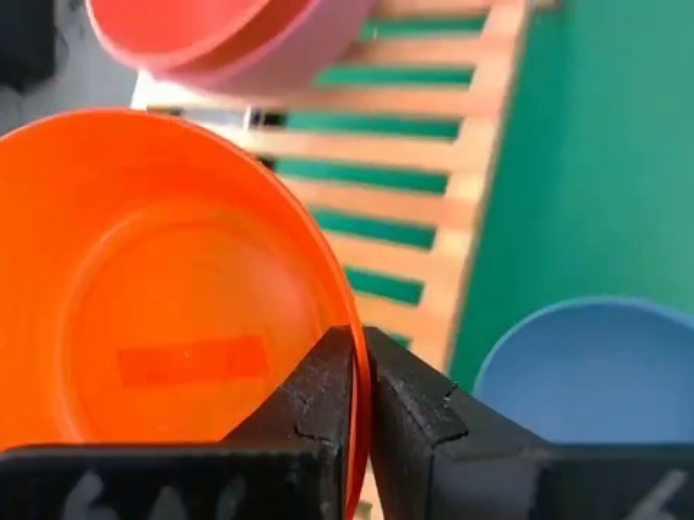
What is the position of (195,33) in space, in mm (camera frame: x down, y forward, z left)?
(-122, 246, 81)

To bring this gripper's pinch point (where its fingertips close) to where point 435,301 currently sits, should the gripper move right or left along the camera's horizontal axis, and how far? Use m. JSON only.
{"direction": "right", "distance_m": 0.040}

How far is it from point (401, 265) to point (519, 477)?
0.198m

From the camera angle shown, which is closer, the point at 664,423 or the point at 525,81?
the point at 664,423

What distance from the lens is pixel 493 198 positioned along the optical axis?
15.29 inches

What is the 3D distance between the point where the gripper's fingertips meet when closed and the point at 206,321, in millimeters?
60

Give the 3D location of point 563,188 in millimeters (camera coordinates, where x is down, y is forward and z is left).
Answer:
(-54, 369, -163)

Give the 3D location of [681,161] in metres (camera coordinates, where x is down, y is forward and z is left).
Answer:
(-0.069, 0.341, -0.231)

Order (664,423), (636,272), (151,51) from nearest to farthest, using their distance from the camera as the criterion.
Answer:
(151,51) → (664,423) → (636,272)

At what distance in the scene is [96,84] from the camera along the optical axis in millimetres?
1835

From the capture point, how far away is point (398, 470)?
73 millimetres

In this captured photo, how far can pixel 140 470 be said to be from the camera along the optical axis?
0.034 metres

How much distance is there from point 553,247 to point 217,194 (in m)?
0.299

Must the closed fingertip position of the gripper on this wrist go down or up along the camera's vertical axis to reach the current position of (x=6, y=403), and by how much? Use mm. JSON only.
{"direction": "down", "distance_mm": 27}

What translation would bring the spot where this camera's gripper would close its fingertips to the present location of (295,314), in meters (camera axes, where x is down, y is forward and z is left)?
(-0.004, 0.031, 0.017)

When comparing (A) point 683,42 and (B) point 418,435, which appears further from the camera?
(A) point 683,42

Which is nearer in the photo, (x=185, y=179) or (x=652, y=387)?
(x=185, y=179)

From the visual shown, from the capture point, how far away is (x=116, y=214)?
0.481 ft

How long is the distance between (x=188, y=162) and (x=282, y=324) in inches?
2.14

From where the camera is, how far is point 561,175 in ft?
1.215

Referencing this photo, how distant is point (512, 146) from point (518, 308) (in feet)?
0.426

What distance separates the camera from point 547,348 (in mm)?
330

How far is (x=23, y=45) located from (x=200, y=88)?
7.354 feet

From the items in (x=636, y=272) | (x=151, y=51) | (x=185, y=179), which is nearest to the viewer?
(x=185, y=179)

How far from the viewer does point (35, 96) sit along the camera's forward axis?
1989 millimetres

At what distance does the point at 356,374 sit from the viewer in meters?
0.090

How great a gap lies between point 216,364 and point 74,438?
0.183 ft
